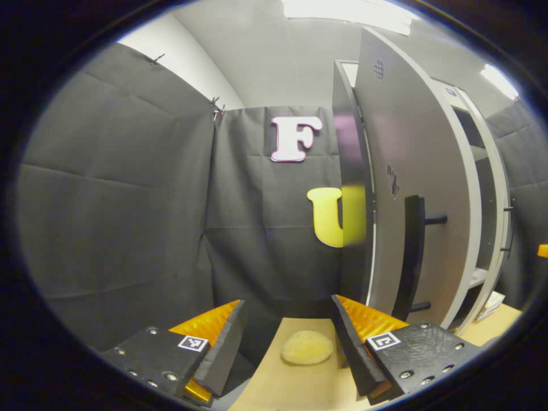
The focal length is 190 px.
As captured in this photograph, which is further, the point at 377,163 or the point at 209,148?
the point at 209,148

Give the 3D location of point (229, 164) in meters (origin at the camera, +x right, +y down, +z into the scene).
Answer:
(-0.227, -0.236, 0.892)

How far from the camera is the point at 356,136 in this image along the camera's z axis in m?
0.334

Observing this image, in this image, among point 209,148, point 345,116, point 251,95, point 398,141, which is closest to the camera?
point 398,141

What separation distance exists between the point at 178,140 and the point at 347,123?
0.694 m

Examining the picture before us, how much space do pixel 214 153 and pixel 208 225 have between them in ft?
1.408

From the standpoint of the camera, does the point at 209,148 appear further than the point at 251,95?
No

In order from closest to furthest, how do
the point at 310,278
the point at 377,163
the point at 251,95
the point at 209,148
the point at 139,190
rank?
the point at 377,163 → the point at 139,190 → the point at 310,278 → the point at 209,148 → the point at 251,95

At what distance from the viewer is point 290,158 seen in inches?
35.21

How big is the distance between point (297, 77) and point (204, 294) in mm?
2716

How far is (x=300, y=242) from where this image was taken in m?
0.801

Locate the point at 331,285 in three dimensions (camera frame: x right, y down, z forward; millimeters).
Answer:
(270, 429, 758)

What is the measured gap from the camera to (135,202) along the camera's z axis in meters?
0.491

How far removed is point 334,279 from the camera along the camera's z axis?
75.9 cm

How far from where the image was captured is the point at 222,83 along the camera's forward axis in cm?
168.5

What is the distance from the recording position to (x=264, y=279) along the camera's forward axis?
794 mm

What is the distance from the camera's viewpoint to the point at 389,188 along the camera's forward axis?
239 millimetres

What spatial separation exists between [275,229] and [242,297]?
1.396 ft

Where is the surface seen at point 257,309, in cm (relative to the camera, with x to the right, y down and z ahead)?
(-9.1, 59.0, 78.2)

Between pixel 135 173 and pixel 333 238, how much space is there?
2.778 feet

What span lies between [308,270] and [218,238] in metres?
0.452

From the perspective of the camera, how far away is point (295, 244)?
2.631ft
